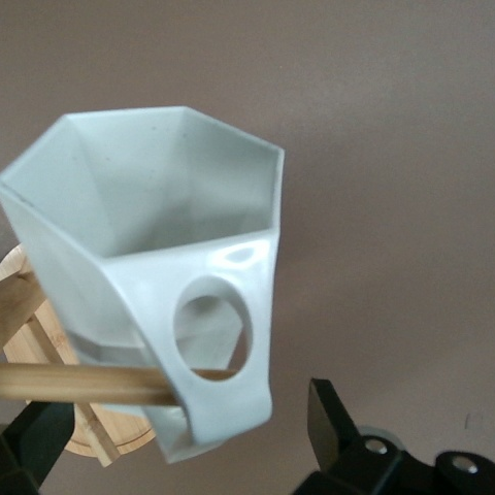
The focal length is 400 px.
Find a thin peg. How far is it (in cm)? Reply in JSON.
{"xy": [59, 378], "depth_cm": 11.2}
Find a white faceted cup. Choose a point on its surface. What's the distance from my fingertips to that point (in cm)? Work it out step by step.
Where the fingertips would meet: pixel (190, 403), depth ≈ 16.4 cm
White faceted cup: pixel (152, 217), depth ≈ 19.5 cm
Ahead = object depth − fingertip depth = 19.5 − 16.4 = 3.1 cm
Right of the fingertips ≈ -2.1 cm
Down from the fingertips ≈ -7.9 cm
Straight-line distance = √(ahead² + right² + down²) = √(3.1² + (-2.1)² + (-7.9)²) = 8.7 cm
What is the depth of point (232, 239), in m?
0.101
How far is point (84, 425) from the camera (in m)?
0.202
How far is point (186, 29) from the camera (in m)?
0.359
